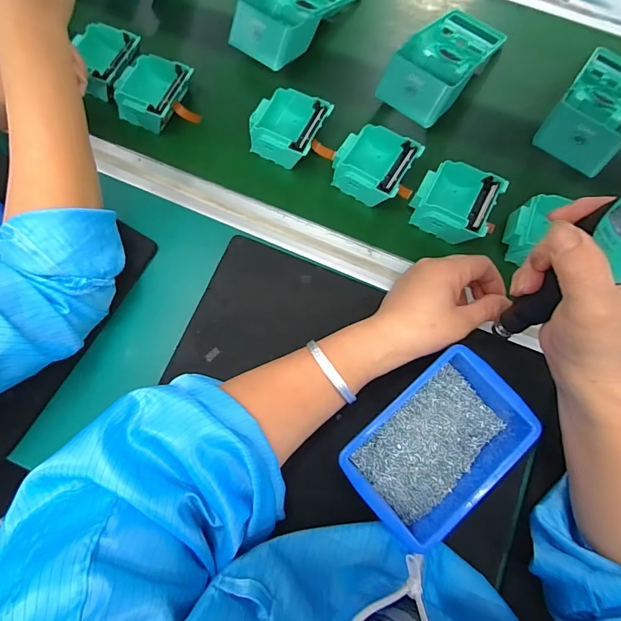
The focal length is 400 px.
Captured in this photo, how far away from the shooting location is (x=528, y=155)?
461 millimetres

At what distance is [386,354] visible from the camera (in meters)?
0.338

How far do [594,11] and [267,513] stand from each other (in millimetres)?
735

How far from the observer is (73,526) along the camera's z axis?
0.246 metres

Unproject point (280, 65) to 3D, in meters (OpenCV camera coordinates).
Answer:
(-0.035, -0.290, 0.471)

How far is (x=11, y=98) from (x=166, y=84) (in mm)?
185

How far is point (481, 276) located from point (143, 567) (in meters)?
0.331

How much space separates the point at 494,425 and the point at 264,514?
0.721 ft

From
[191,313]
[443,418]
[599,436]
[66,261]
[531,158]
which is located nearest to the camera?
[599,436]

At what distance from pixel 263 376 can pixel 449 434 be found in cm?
17.5

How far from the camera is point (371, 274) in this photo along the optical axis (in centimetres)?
41.4

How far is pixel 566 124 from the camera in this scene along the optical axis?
428 millimetres

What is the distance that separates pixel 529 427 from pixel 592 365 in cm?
8.8

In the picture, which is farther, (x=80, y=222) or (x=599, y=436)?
(x=80, y=222)

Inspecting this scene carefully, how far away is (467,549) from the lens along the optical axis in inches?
14.09

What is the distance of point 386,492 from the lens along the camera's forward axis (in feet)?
1.154

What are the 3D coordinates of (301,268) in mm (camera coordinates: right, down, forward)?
(-10, -44, 413)

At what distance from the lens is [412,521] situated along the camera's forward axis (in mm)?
347

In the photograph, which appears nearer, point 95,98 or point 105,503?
point 105,503

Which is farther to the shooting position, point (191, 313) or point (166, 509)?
point (191, 313)

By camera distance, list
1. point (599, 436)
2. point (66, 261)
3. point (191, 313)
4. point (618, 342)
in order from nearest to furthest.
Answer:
point (618, 342)
point (599, 436)
point (66, 261)
point (191, 313)

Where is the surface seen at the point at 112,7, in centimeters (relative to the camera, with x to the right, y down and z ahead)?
(-26.6, -40.7, 53.1)

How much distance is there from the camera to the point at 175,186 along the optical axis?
1.464 ft
